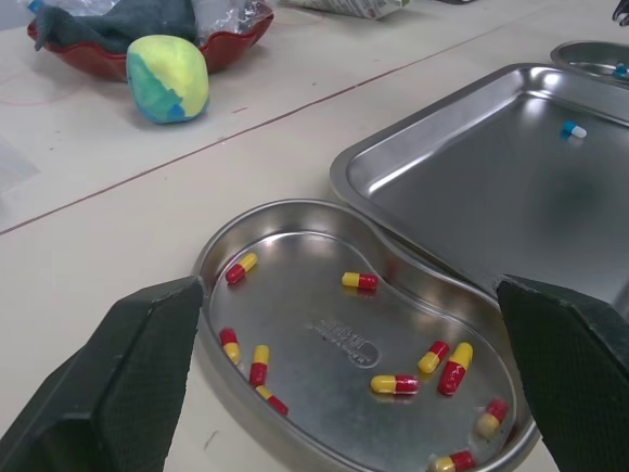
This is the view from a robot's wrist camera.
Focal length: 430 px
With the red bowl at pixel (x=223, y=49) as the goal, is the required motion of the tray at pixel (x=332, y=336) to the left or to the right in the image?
left

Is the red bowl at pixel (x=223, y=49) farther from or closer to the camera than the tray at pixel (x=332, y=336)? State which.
farther

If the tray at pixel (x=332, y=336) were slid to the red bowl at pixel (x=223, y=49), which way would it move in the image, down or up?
up

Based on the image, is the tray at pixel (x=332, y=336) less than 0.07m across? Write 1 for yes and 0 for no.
0

